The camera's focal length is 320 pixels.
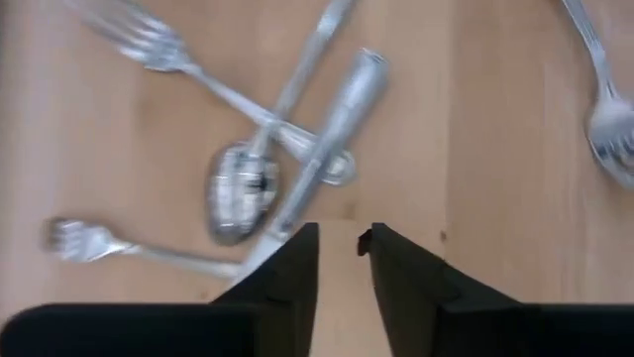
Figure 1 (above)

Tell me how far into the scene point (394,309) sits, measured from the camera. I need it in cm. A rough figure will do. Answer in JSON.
{"answer_cm": 8}

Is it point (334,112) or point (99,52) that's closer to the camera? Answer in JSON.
{"answer": "point (334,112)"}

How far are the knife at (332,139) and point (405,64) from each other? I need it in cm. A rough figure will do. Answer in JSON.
{"answer_cm": 6}

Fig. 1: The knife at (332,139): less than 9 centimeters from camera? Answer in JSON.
{"answer": false}

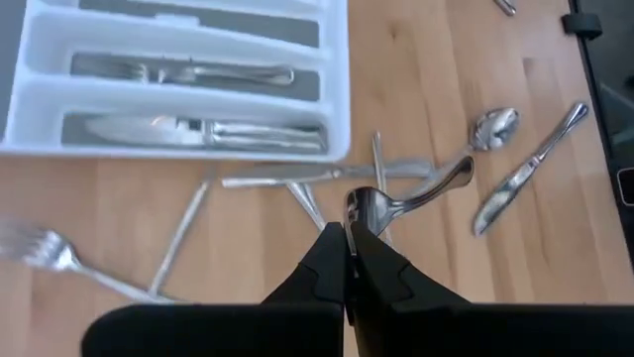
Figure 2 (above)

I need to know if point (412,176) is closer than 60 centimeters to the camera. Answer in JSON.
{"answer": true}

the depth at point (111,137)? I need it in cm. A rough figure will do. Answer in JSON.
{"answer_cm": 28}

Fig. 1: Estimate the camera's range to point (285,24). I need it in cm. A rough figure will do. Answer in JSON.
{"answer_cm": 19}

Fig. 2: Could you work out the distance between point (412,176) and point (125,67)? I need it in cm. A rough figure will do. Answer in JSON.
{"answer_cm": 30}

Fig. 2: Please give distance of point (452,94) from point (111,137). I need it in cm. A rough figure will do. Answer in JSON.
{"answer_cm": 35}

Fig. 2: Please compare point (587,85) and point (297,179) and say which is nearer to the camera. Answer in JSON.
{"answer": "point (297,179)"}

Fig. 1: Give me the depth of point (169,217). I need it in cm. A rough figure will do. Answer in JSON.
{"answer_cm": 19}

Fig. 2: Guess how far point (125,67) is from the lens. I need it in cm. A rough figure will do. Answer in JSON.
{"answer_cm": 29}

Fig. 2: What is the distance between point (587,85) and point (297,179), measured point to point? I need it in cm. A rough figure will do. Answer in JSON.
{"answer_cm": 39}

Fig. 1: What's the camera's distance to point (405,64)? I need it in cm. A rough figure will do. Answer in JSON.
{"answer_cm": 18}

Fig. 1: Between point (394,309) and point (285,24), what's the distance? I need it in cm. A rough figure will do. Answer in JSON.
{"answer_cm": 17}

